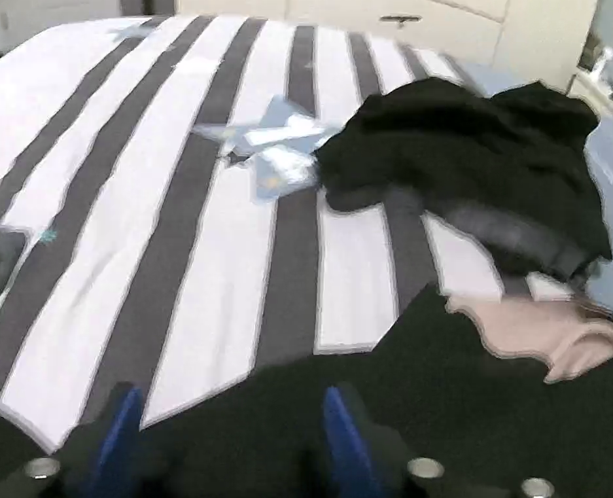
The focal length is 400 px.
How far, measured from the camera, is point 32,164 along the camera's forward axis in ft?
1.228

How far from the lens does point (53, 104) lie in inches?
18.25

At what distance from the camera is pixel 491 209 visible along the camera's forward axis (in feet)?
1.166

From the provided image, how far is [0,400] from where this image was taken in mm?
206

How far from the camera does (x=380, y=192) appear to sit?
373 mm

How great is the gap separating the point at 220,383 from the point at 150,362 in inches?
2.03

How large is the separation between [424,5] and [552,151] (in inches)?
44.25

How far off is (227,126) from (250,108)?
0.178ft

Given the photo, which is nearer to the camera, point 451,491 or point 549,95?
point 451,491

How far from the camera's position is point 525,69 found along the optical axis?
1.331 meters

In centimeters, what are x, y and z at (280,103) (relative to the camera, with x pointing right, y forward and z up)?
(-2.9, 50.6, 19.3)

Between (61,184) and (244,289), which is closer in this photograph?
(244,289)

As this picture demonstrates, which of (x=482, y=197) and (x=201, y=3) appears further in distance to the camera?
(x=201, y=3)

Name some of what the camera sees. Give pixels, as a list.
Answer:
- black garment (475,443)

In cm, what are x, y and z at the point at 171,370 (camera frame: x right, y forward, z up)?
(-9.1, 25.3, -8.3)

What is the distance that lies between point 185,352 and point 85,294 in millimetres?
98

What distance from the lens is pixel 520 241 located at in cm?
34.9

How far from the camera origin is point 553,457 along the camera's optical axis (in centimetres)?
20.5
